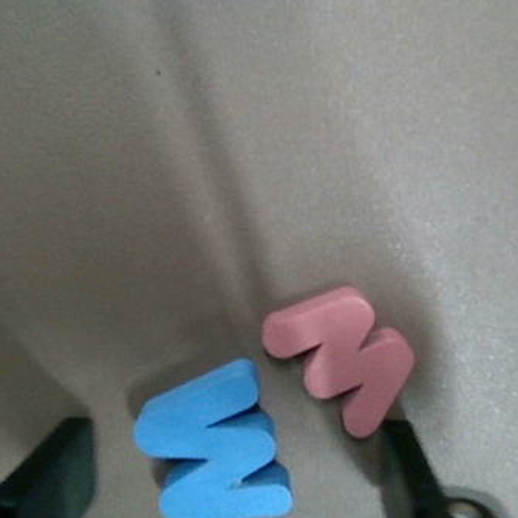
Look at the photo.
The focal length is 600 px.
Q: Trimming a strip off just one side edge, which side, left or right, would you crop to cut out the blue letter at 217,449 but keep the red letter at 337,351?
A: Left.
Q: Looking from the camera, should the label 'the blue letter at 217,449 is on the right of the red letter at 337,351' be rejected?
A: Yes.
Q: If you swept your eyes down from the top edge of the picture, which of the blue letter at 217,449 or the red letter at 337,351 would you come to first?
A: The red letter.
